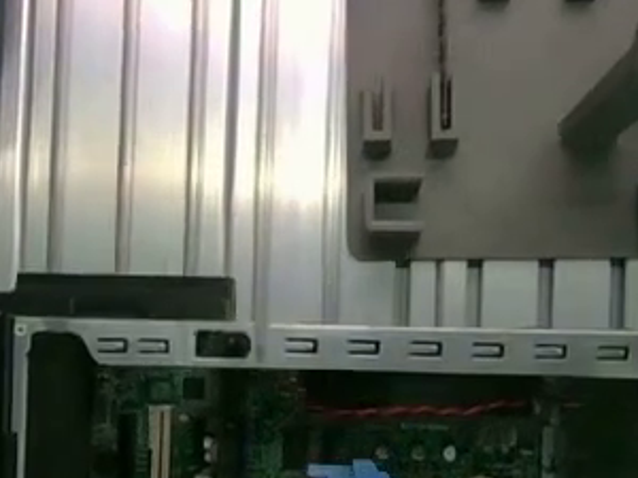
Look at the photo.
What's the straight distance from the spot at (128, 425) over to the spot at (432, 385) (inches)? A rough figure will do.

About 7 inches apart.

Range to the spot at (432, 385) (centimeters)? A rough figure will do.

The spot at (432, 385) sits about 44 centimeters away.

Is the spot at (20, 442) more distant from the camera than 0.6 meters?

No

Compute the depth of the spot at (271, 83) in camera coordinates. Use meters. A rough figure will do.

Estimated at 0.50 meters.

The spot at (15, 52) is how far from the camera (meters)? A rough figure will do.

Around 0.51 meters.

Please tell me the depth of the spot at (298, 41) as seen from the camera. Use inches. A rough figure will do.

That's 20 inches.

